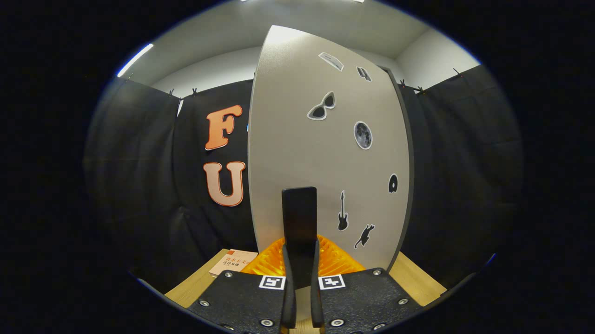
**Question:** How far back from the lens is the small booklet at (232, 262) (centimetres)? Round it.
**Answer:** Looks like 50 centimetres.

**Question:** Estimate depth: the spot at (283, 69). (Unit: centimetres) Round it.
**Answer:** Somewhere near 15 centimetres.

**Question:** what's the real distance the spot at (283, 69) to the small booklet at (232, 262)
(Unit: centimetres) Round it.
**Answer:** approx 74 centimetres

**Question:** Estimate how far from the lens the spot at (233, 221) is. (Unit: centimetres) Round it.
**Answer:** 75 centimetres, roughly.

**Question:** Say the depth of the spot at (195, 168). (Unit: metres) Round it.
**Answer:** 0.77 metres, roughly.

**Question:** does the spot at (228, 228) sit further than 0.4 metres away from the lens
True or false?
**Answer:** True.

